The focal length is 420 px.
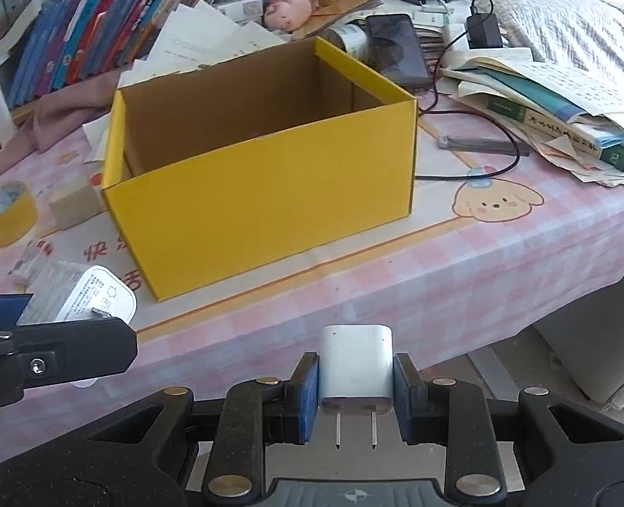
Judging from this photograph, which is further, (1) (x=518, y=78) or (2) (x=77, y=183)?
(1) (x=518, y=78)

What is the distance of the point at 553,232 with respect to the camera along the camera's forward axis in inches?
14.28

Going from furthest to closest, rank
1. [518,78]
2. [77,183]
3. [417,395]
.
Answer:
[518,78], [77,183], [417,395]

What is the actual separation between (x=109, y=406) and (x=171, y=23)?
0.640 meters

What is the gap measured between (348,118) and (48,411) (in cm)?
34.3

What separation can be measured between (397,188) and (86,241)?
326mm

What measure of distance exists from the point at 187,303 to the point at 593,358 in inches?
36.83

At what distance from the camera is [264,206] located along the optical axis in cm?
31.8

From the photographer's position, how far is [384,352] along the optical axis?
13.5cm

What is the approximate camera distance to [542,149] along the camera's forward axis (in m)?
0.434

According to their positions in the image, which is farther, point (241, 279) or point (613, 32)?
point (613, 32)

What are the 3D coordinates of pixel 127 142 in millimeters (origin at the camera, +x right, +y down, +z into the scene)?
(-191, -113, 394)

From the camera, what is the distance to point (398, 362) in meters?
0.127

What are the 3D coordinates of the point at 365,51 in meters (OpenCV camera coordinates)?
(0.079, -0.322, 0.613)

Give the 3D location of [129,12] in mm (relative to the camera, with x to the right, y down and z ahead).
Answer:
(-370, -470, 676)

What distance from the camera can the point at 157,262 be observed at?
0.315m

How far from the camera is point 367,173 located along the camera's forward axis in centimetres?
33.5

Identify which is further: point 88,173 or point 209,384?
point 88,173

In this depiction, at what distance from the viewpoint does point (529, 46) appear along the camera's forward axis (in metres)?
0.910

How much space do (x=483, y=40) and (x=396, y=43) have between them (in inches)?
5.95

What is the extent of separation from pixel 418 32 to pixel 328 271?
486mm

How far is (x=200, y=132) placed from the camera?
0.478 m

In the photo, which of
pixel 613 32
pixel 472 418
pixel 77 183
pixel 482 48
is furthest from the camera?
pixel 613 32
